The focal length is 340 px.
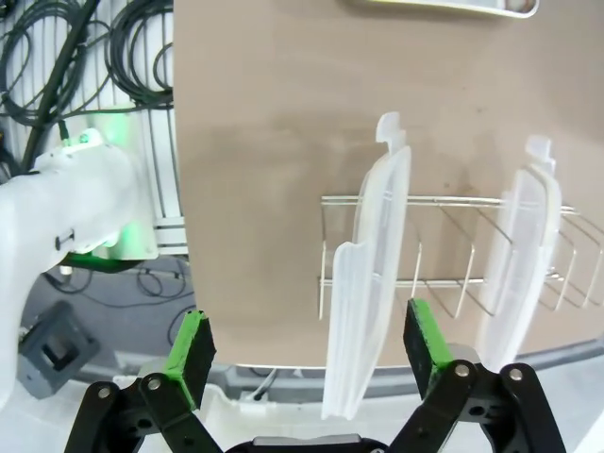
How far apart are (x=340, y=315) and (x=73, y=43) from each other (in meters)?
0.53

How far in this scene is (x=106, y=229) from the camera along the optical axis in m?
0.43

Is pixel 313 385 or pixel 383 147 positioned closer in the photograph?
pixel 383 147

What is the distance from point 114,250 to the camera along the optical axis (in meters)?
0.50

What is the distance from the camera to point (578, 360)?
1364mm

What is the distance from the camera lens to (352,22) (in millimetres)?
267

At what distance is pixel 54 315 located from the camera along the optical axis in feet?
4.69

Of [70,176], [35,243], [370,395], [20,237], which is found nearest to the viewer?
[20,237]

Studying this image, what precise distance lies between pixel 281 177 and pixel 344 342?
0.19 m

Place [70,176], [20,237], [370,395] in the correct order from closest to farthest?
[20,237], [70,176], [370,395]

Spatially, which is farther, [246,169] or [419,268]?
[419,268]

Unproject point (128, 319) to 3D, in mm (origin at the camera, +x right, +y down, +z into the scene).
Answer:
(-831, 411, 1469)

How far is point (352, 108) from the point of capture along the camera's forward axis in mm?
295

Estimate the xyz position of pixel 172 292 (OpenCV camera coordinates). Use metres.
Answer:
(-0.566, 0.254, 1.411)

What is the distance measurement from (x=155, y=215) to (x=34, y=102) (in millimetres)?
309

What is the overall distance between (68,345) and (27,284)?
1.64m

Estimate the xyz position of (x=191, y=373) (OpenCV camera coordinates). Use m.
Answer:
(-0.037, 0.046, 0.103)

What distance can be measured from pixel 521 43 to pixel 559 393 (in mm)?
1764

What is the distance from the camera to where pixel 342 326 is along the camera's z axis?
0.532ft

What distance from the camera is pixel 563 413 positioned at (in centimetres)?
112.7

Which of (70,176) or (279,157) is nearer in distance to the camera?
(279,157)

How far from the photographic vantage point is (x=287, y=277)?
1.171 feet

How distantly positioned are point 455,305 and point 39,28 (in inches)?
29.92
